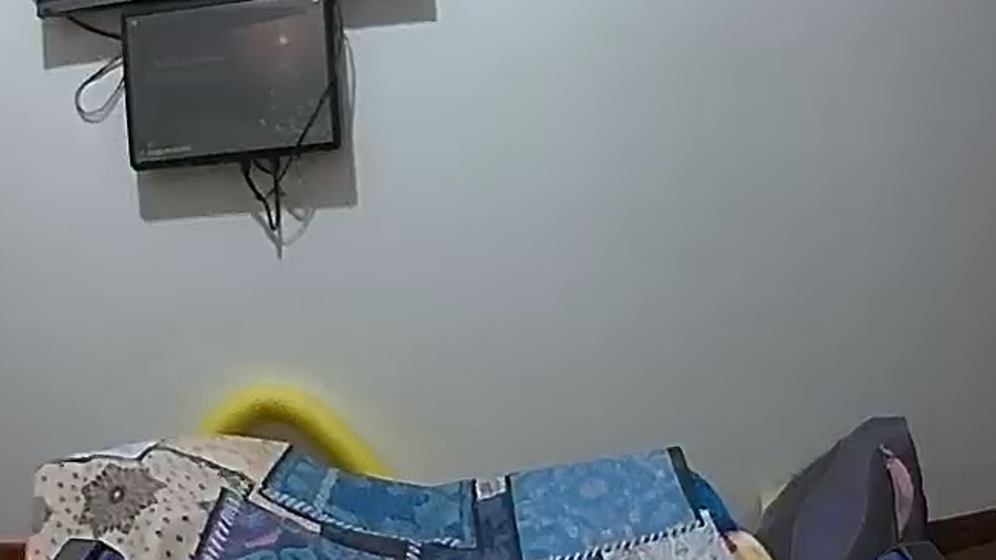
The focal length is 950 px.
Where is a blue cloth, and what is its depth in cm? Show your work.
Position in the image: (566, 513)
Edge pixels: (516, 521), (684, 491)
Apparent size = √((684 - 516)² + (521 - 491)²) = 171 px
Real size ≈ 19.1 cm
Distance from the camera = focal length × real size / apparent size = 950 × 19.1 / 171 = 106.1 cm
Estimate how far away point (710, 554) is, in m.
0.916
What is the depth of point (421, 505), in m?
1.152
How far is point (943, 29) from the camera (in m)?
1.734
